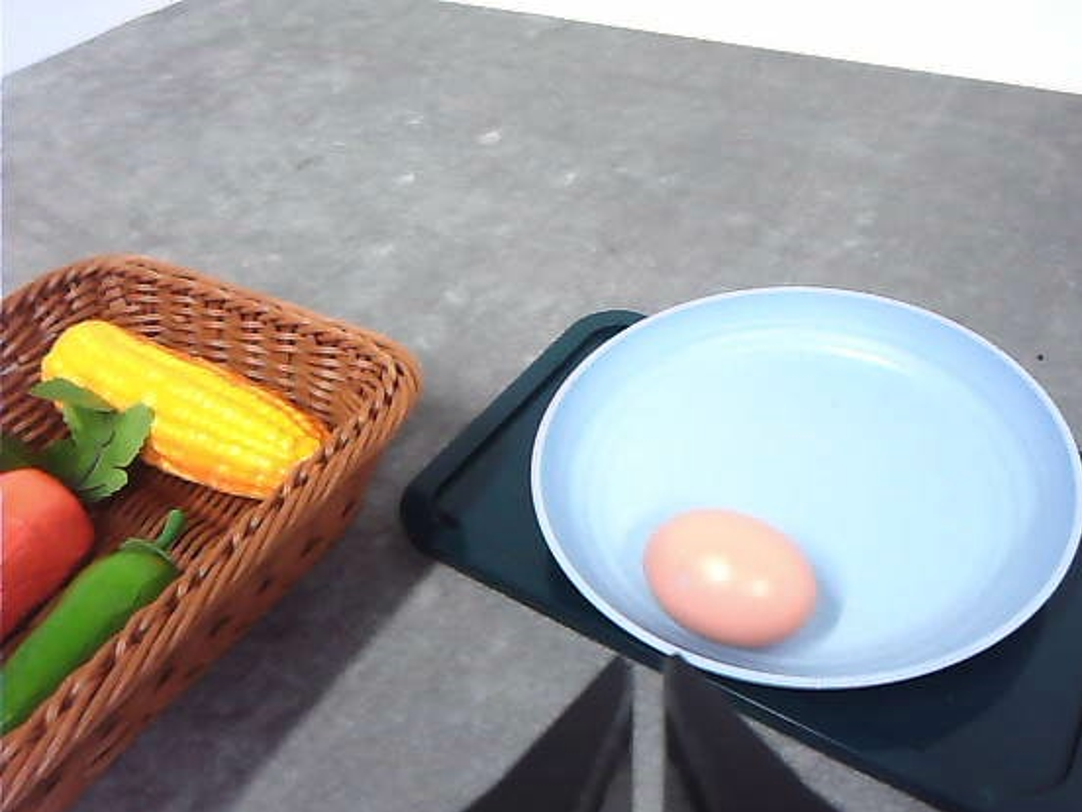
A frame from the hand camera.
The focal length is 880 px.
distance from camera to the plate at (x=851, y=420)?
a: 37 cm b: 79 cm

a

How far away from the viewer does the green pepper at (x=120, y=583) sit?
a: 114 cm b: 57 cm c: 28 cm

c

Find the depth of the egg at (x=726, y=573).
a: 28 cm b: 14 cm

a

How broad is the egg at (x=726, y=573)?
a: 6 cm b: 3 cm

a

